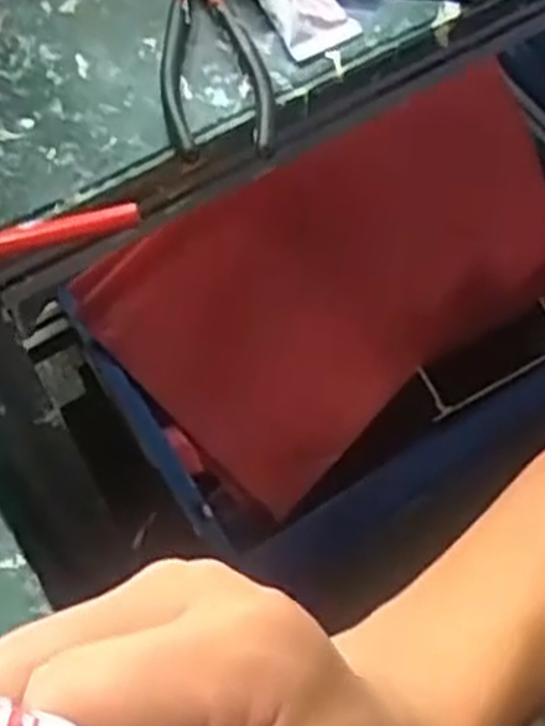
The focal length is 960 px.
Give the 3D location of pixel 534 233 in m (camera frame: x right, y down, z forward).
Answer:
(0.276, -0.137, 1.005)

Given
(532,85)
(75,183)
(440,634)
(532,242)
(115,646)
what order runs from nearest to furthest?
(115,646)
(440,634)
(75,183)
(532,242)
(532,85)

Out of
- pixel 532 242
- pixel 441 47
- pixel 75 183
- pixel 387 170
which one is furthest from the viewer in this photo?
pixel 532 242

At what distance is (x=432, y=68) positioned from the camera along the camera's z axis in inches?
19.06

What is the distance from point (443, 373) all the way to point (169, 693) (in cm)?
76.1

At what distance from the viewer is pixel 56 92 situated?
445 millimetres

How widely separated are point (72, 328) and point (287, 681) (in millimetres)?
789

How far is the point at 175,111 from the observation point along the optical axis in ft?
1.424

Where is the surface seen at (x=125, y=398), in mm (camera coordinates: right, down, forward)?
(-139, 33, 915)

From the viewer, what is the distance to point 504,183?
38.90 inches

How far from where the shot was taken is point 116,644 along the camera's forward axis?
7.55 inches

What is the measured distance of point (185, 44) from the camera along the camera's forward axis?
46.0 centimetres

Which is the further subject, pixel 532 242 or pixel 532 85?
pixel 532 85

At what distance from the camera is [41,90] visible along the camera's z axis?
44.7cm

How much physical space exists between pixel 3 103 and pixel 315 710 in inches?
13.25

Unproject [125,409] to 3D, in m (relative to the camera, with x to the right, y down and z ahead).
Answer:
(-0.138, 0.043, 0.913)

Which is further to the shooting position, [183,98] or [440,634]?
[183,98]

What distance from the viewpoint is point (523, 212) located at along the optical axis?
3.266 ft

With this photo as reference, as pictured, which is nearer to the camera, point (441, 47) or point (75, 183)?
point (75, 183)

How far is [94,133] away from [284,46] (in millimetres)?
102

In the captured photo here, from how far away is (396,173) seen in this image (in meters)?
0.913

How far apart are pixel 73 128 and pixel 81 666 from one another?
30.3 centimetres
